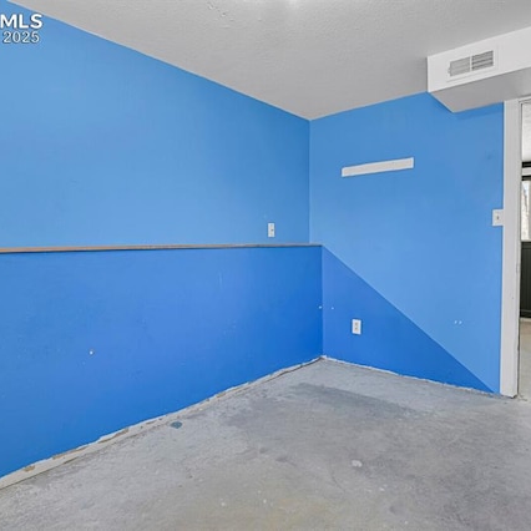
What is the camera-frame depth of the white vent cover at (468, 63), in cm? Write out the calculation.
Edge pixels: (447, 70), (494, 57)
Physical span across the line of sight ≈ 28.1 cm
Span in pixels = √((494 - 447)² + (70 - 57)²) = 49 px
Focal length ≈ 410 px
Depth = focal length · physical span / span in pixels = 410 · 28.1 / 49 = 235.1 cm
